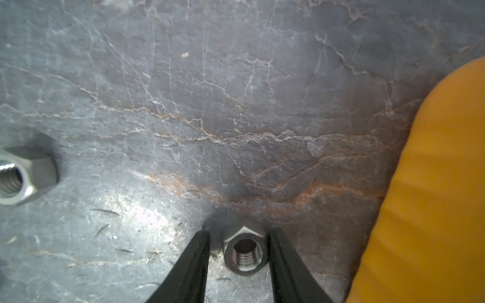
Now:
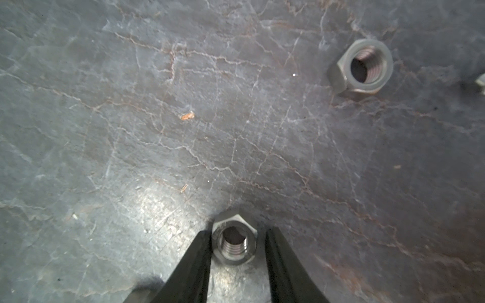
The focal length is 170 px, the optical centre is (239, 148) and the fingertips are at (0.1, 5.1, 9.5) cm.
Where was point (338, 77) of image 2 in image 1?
out of view
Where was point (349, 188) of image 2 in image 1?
[143, 91]
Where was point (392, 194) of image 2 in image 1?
[187, 86]
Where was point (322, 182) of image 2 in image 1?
[113, 92]
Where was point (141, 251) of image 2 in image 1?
out of view
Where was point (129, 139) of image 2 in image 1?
out of view
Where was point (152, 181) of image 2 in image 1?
out of view
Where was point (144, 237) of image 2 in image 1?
out of view
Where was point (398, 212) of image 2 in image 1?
[199, 103]
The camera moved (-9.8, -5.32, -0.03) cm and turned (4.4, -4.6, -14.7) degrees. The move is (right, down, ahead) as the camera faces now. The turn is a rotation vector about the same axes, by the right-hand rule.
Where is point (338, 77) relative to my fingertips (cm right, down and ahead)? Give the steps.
Same point in image 1: out of view, so can't triangulate
Estimated depth ≈ 8.8 cm
Right of the camera ≈ 5.1 cm
Down from the camera ≈ -3.4 cm
From the fingertips = (right, down, depth) - fingertips = (5.1, -3.4, 8.8) - (0.1, 5.1, 9.5) = (5.0, -8.5, -0.7) cm
Would the fingertips close on that exact spot? no
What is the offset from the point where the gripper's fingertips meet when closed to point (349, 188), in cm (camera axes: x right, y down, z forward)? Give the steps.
Same point in image 1: (143, 91)
Lens distortion: small
Corrected for the turn = (143, 91) rotated by (-4.4, 4.6, 14.7) degrees = (177, 88)
Shift in x = 177 - 349 = -172 px
Pixels from centre = 177 - 239 = -62 px
Depth = (focal length · move right - pixels from centre · move ahead) / shift = (170 · (-9.8) - (-62) · (-0.03)) / (-172) = (-1666 - 1.86) / (-172) = -1667.86 / (-172) = 9.7 cm
Right of the camera ≈ 6.3 cm
Down from the camera ≈ 2.1 cm
From the fingertips = (right, down, depth) - fingertips = (6.3, 2.1, 9.7) - (0.1, 5.1, 9.5) = (6.2, -3.0, 0.2) cm
Would the fingertips close on that exact spot? no
